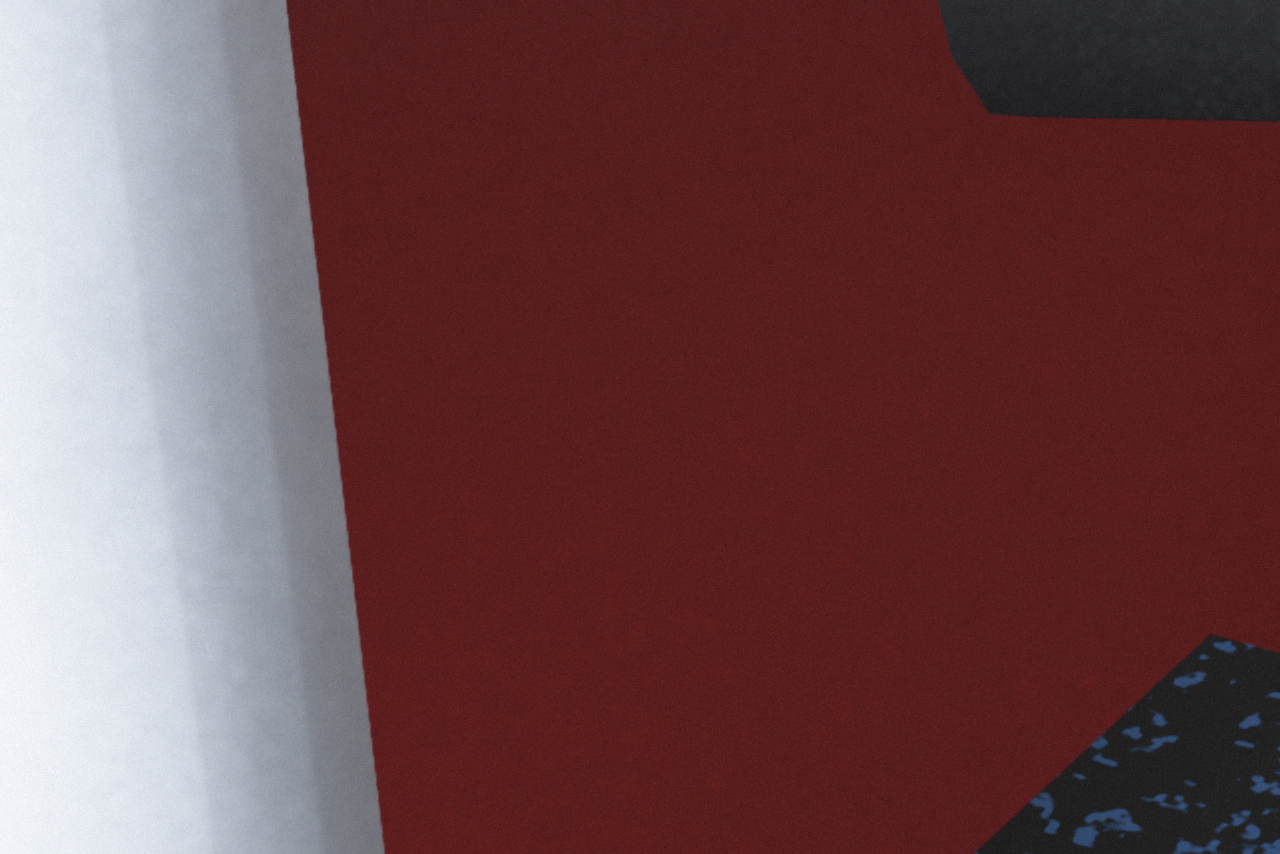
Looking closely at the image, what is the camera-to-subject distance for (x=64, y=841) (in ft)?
1.261

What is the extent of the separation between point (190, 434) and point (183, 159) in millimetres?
36

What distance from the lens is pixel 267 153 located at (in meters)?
0.384

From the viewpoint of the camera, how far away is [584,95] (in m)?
3.316

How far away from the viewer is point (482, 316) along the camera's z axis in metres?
2.835

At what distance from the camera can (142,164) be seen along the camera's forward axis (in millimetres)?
366

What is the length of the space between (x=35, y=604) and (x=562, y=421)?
7.331ft

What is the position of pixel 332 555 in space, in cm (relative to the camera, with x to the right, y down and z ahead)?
(-4.3, 1.8, 40.5)

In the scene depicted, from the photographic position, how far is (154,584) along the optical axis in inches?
14.91

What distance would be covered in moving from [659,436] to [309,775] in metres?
2.152

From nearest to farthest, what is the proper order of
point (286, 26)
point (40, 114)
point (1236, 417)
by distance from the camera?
point (40, 114), point (286, 26), point (1236, 417)

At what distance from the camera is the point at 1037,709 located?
208.3cm

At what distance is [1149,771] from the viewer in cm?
80.4

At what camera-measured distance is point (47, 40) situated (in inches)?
14.03

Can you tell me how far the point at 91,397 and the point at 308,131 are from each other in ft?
9.949

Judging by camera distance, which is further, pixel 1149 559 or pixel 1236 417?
pixel 1236 417

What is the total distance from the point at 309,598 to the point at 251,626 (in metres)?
0.012

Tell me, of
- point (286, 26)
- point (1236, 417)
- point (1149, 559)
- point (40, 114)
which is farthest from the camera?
point (1236, 417)

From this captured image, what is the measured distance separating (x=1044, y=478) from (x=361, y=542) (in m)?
0.581

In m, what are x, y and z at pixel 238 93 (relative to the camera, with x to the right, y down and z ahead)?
(-0.052, -0.043, 0.376)

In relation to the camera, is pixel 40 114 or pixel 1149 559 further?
pixel 1149 559

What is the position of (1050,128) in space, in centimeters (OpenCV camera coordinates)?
(42.5, -30.9, 300.2)
